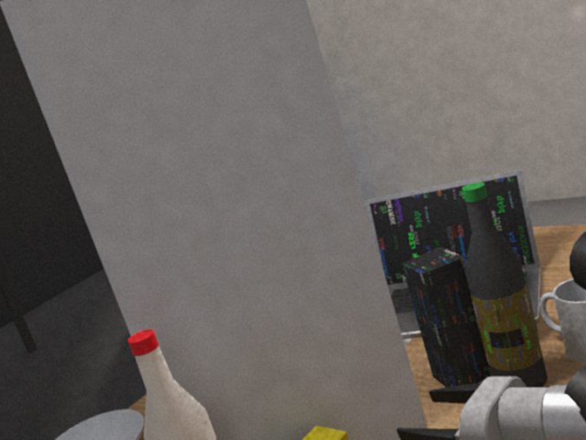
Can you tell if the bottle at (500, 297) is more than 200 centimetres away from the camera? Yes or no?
No.
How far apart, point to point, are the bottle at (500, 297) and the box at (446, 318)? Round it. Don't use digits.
Nine centimetres.
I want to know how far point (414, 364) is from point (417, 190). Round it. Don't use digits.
Thirty-nine centimetres.
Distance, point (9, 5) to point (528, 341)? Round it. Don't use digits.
Seventy-seven centimetres.
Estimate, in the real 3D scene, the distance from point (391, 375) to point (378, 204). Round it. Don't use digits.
Fifty-four centimetres.
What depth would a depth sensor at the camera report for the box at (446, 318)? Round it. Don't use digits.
One hundred two centimetres.
